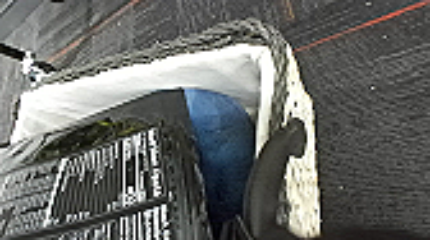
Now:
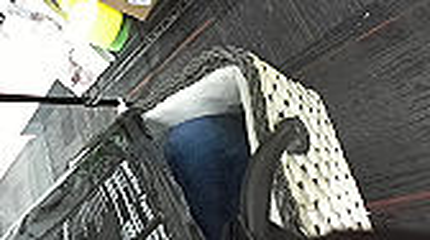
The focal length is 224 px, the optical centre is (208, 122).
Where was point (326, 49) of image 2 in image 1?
[309, 35]
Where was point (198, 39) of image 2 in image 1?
[147, 0]
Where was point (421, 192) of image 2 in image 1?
out of view
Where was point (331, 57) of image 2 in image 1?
[314, 48]
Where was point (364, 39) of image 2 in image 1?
[370, 28]
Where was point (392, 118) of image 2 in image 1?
[392, 171]
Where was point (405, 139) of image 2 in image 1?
[409, 216]
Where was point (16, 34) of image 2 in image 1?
out of view
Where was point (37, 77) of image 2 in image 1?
out of view
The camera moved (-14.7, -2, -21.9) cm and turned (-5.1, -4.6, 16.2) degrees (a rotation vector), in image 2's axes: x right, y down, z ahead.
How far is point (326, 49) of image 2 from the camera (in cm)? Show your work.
Match in image 1: (309, 35)
Lens distortion: small
With the camera's turn undone = (309, 35) rotated by (5.1, 4.6, -16.2) degrees = (302, -22)
Disparity in y = -22 - 49 = -71 px
Pixels from centre = -22 - 122 = -144 px
Depth = (focal length * move down - pixels from centre * move ahead) / disparity = (224 * (-2) - (-144) * (-21.9)) / (-71) = (-448 - 3153.6) / (-71) = -3601.6 / (-71) = 50.7 cm
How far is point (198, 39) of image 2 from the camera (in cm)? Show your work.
Match in image 1: (147, 0)
Lens distortion: small
With the camera's turn undone = (147, 0) rotated by (5.1, 4.6, -16.2) degrees = (128, -3)
Disparity in x = 128 - 198 = -70 px
Pixels from centre = 128 - 208 = -80 px
Depth = (focal length * move right - pixels from centre * move ahead) / disparity = (224 * (-14.7) - (-80) * (-21.9)) / (-70) = (-3292.8 - 1752) / (-70) = -5044.8 / (-70) = 72.1 cm
